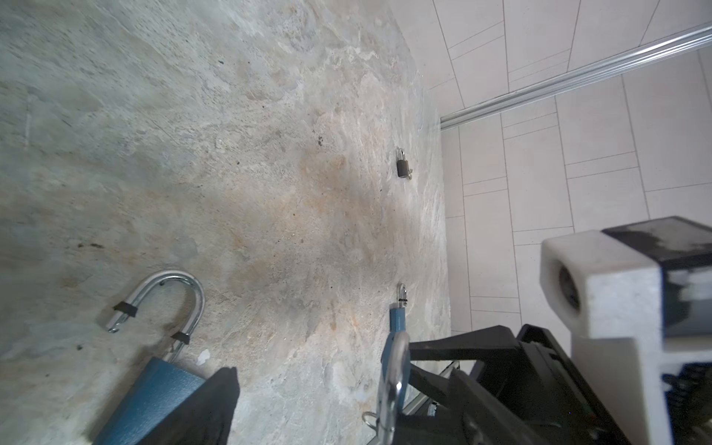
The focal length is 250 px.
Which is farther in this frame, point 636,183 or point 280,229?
point 636,183

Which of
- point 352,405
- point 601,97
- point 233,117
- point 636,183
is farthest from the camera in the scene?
point 601,97

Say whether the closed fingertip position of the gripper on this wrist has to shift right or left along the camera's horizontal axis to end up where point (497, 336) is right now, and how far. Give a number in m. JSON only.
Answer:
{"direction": "right", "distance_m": 0.094}

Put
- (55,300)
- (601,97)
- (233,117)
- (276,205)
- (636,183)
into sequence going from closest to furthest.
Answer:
(55,300) → (233,117) → (276,205) → (636,183) → (601,97)

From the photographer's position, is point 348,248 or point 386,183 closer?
point 348,248

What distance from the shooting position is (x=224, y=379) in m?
0.086

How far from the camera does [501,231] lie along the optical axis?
738 millimetres

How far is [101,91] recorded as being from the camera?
129 mm

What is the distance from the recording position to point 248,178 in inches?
7.73

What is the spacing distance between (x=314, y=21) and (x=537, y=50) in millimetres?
654

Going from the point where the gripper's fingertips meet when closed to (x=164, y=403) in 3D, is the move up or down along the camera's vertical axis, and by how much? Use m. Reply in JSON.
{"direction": "down", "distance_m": 0.028}

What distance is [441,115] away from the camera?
2.826ft

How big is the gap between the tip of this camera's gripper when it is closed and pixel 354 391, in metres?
0.230

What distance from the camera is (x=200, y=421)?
7.1 centimetres

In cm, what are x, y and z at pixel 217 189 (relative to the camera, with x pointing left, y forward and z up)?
(8.9, 17.6, 3.1)

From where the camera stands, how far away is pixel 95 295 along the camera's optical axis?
120 millimetres

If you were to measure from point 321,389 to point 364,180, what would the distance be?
24.7 centimetres

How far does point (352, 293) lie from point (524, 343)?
0.615 feet

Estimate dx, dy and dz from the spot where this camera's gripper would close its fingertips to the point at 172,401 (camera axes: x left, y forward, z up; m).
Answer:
(0.088, 0.035, -0.028)

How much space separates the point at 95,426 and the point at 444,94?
0.927 metres

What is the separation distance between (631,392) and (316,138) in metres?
0.274

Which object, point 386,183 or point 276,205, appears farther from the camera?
point 386,183

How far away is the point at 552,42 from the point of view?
606mm

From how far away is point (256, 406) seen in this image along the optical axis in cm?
18.6

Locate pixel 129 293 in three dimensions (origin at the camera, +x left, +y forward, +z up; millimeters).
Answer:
(110, 128, -27)

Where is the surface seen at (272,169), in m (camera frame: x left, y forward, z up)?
(0.062, 0.217, 0.055)
